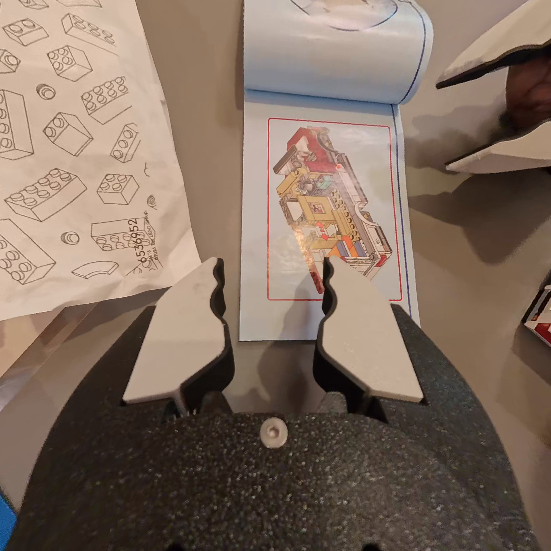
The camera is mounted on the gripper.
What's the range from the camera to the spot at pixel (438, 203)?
Roughly 187 mm.
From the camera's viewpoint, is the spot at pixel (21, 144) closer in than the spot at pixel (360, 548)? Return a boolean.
false
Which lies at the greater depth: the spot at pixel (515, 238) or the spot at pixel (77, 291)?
The spot at pixel (515, 238) is more distant.
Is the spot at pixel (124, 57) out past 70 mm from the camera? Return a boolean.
true
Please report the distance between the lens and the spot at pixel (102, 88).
Estimated at 123 mm.
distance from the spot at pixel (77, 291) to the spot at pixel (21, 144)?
My estimate is 75 mm.
